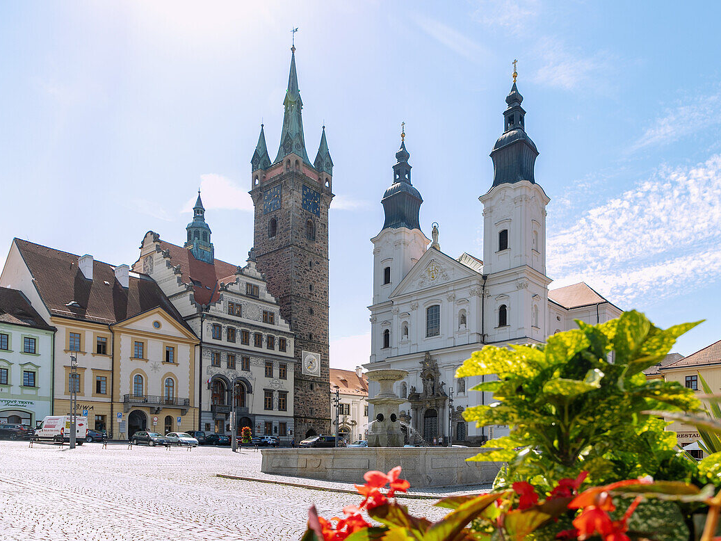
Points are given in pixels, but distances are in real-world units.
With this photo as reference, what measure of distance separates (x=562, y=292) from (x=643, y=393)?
56011mm

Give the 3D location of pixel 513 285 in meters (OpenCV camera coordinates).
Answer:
(10.00, 0.98, 40.60)

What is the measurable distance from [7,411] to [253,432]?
1760 centimetres

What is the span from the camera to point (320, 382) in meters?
55.9

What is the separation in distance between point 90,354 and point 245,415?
42.2ft

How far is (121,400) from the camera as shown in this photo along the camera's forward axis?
131 feet

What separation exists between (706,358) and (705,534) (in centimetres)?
3670

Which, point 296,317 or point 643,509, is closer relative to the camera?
point 643,509

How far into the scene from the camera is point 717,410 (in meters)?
3.05

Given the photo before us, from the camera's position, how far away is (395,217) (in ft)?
164

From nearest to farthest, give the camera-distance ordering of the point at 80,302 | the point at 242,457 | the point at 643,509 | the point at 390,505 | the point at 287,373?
1. the point at 643,509
2. the point at 390,505
3. the point at 242,457
4. the point at 80,302
5. the point at 287,373

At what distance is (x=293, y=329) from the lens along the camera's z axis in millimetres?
54136

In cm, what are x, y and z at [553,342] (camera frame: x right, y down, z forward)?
(39, 15, 127)

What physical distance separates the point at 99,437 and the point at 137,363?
22.8 feet

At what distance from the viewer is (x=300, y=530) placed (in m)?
7.60

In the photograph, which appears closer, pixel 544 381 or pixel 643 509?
pixel 643 509

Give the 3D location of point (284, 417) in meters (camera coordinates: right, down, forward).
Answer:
(-6.20, 12.04, 51.08)

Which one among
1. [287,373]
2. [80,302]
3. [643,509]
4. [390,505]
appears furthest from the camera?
[287,373]

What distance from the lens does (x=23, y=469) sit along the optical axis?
1548 centimetres

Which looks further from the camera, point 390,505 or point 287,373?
point 287,373

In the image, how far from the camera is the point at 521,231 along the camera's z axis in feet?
135

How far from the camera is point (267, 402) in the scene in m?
49.7

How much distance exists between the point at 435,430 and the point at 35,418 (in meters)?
24.8
